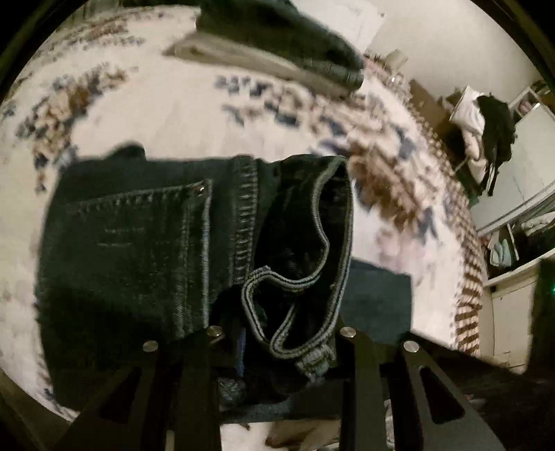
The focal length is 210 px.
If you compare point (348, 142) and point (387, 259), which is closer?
point (387, 259)

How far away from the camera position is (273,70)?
270 mm

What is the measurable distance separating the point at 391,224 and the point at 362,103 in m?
0.296

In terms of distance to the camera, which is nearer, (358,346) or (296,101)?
(358,346)

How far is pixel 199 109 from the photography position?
0.187 m

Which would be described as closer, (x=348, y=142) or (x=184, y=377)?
(x=184, y=377)

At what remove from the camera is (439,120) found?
123.0 cm

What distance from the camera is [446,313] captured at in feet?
0.773

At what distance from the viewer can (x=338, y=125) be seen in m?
0.265

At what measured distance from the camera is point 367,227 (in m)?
0.214

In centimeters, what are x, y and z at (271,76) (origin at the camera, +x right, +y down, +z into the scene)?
(-1.2, -25.0, 26.8)

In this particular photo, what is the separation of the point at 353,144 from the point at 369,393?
28.3 centimetres

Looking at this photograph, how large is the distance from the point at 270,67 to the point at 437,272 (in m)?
0.409

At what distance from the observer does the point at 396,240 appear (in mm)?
226

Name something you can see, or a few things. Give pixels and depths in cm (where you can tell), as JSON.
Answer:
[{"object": "jeans", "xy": [146, 250]}, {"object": "bed", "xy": [167, 115], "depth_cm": 17.0}]

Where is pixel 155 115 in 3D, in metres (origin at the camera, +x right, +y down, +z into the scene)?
(-0.127, -0.123, 0.165)

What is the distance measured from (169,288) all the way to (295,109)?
0.833 ft

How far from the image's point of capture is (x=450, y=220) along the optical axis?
1.027ft
